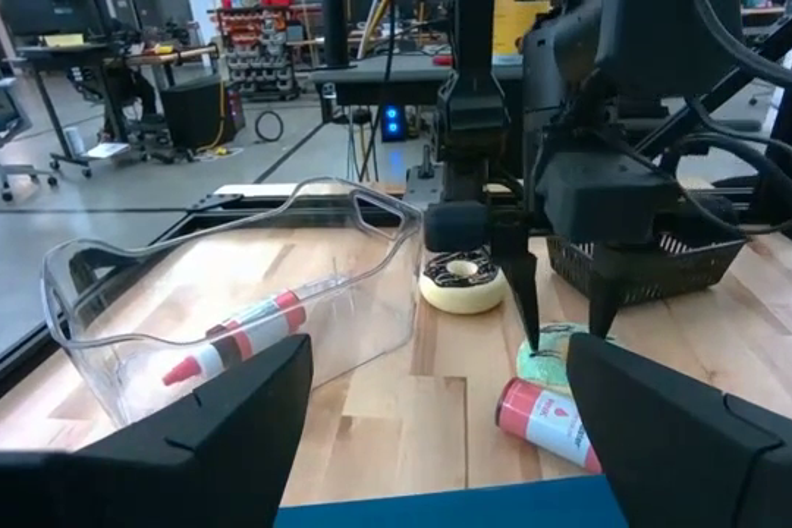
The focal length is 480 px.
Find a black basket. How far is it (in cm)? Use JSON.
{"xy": [624, 277], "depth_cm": 30.7}
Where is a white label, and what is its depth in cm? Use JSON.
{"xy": [556, 431], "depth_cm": 27.8}
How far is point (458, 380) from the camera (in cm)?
35.9
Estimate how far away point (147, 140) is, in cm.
421.7
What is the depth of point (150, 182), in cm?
371.9
